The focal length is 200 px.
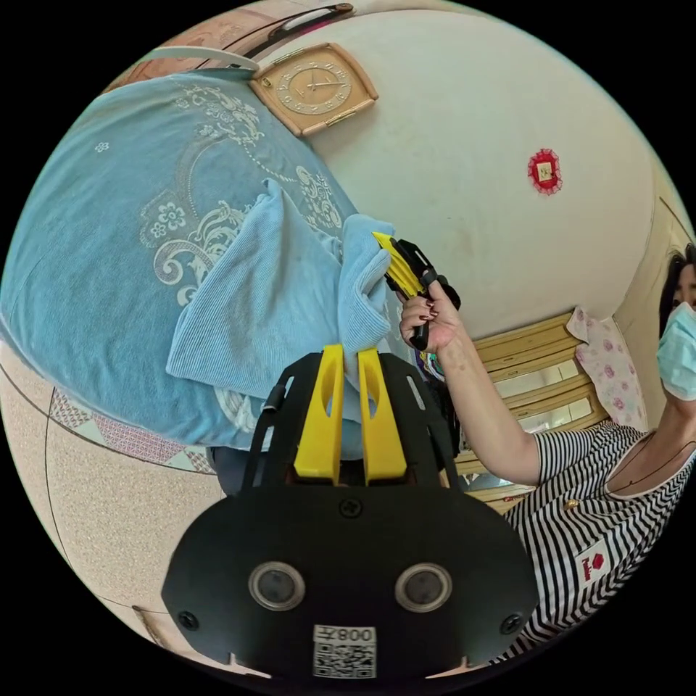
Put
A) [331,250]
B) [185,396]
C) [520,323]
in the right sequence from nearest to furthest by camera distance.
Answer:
[185,396] → [331,250] → [520,323]

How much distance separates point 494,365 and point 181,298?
8.056 feet

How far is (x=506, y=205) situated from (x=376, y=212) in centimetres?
83.8

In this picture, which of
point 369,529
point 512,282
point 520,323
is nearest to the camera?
point 369,529

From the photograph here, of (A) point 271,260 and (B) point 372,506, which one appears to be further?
(A) point 271,260

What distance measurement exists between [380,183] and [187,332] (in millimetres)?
1168

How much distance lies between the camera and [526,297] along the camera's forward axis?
1.463 meters

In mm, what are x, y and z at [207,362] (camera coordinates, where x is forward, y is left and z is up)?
(170, 138, -9)

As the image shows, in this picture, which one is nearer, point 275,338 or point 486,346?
point 275,338

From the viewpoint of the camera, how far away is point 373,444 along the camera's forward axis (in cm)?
7.1

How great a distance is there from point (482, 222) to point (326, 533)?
1537 millimetres

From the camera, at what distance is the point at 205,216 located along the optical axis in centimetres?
21.2

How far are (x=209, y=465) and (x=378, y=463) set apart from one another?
926 mm

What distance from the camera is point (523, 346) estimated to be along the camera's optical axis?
5.783ft

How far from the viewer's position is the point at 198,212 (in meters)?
0.201

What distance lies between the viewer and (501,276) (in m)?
1.317

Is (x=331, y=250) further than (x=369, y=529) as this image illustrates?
Yes

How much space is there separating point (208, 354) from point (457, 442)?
1.332 m

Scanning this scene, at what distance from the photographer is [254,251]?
0.250 metres

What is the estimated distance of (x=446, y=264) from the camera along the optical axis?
1297 mm

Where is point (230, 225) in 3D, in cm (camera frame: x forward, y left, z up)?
(25.5, 19.2, 20.5)

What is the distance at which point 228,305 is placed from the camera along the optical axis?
0.199 m

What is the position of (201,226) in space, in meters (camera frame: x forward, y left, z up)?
(0.208, 0.209, 0.179)
